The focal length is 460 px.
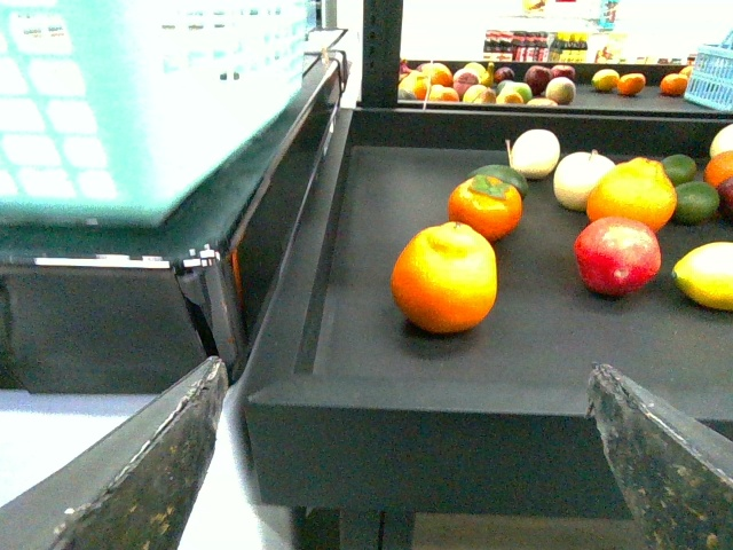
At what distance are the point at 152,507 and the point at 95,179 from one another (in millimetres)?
163

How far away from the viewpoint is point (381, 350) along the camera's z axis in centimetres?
36.5

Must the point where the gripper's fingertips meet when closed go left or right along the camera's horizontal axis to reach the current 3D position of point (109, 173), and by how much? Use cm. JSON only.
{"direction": "left", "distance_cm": 11.6}

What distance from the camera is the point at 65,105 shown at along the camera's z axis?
0.176m

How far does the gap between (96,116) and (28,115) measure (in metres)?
0.029

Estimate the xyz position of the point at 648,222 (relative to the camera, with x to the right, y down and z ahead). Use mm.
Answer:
(330, -66, 528)

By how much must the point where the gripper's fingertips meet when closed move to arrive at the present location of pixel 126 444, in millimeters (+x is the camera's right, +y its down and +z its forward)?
(-46, 4, -31)

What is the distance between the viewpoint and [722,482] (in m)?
0.067

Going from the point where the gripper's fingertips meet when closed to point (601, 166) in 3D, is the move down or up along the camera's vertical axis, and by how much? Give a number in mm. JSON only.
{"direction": "up", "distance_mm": 172}

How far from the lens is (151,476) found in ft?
0.236

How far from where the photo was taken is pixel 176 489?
0.080 meters

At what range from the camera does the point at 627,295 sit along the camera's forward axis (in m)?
0.436

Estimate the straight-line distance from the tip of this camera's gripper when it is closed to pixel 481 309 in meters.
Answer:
0.276

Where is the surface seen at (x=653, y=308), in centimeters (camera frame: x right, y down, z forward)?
(27.0, 2.8, 42.4)

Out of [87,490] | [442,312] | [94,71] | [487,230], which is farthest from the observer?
[487,230]

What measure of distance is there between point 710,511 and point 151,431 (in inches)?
3.48

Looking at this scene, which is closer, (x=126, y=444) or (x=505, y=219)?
(x=126, y=444)

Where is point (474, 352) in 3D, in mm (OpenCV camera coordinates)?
(88, 59, 367)

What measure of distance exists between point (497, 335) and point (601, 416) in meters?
0.299

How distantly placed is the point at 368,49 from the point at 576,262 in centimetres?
52.9

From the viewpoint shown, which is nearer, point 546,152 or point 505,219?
point 505,219

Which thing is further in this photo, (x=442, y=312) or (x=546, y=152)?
(x=546, y=152)

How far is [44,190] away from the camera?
0.196 m

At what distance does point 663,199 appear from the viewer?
0.522 metres

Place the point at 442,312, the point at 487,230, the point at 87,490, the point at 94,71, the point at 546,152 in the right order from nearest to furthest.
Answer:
the point at 87,490 < the point at 94,71 < the point at 442,312 < the point at 487,230 < the point at 546,152

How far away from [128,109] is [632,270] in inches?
16.40

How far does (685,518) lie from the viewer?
0.074 m
